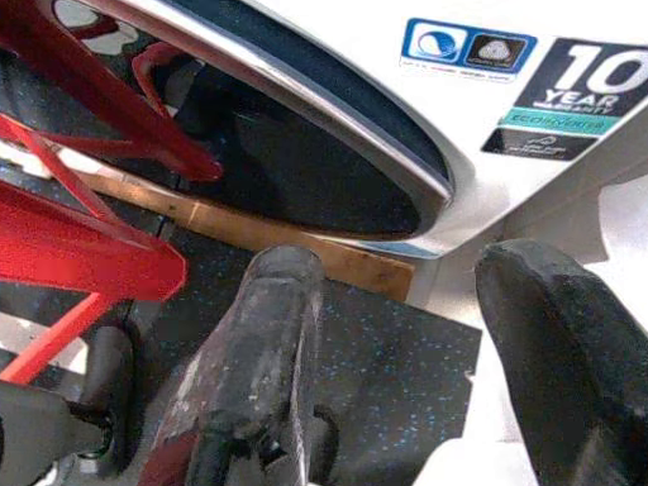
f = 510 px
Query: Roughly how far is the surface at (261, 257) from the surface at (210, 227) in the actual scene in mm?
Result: 705
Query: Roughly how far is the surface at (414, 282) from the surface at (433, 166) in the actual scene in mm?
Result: 511
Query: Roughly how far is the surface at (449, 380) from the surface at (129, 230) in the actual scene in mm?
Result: 448
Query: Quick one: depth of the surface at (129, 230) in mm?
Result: 634
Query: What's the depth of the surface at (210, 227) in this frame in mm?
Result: 777
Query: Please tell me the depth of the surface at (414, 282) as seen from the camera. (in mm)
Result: 756
